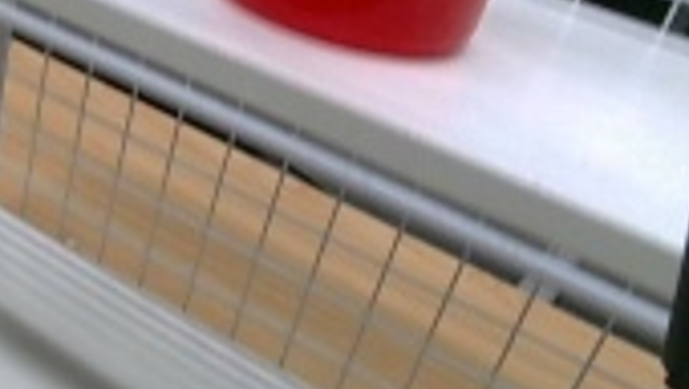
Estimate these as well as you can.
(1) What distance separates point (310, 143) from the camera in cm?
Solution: Approximately 17.3 centimeters.
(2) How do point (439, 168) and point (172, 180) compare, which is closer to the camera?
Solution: That would be point (439, 168).
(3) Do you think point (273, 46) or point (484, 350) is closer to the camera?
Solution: Point (273, 46) is in front.
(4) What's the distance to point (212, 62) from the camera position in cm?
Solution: Estimated at 17.1 centimeters.
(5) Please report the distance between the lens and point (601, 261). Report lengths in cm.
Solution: That's 15.4 centimeters.
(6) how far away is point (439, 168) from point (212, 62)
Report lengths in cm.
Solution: I'd say 4.8 centimeters.
